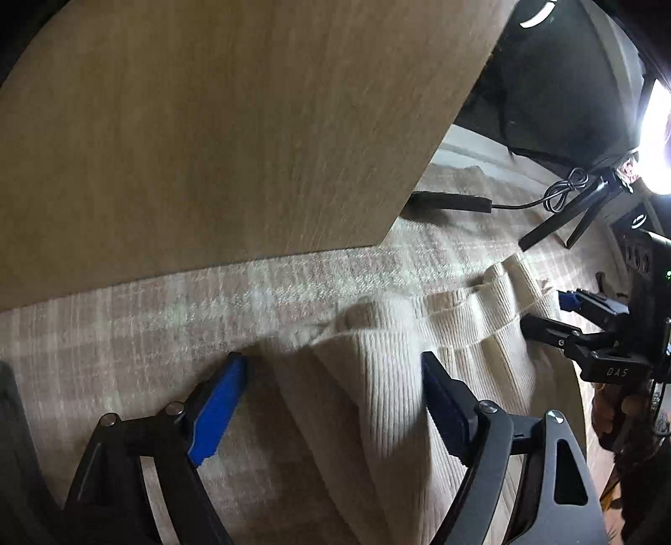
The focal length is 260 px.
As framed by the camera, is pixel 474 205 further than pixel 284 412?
Yes

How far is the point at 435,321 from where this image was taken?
14.4 cm

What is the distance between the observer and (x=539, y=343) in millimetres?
153

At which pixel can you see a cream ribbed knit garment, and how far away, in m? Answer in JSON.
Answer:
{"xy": [389, 390], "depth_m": 0.087}

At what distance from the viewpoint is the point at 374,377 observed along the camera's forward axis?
87 mm

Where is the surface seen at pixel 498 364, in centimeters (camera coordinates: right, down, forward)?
(11.1, 5.5, 14.0)

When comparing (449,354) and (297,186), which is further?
(449,354)

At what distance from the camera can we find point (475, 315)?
0.148 metres

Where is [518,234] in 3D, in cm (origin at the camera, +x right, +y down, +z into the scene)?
(20.8, -5.4, 22.9)

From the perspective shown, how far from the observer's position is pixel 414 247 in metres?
0.169

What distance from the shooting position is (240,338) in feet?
0.377

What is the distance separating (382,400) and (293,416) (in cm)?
4.6

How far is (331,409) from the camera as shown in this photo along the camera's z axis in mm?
102

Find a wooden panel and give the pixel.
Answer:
(209, 125)

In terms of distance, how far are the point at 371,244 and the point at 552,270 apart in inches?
10.28

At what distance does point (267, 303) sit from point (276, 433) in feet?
0.209

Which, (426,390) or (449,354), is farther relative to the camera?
(449,354)

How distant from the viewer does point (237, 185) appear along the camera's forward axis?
8.6 centimetres

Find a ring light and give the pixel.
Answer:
[654, 134]

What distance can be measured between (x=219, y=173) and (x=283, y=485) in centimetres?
13.6
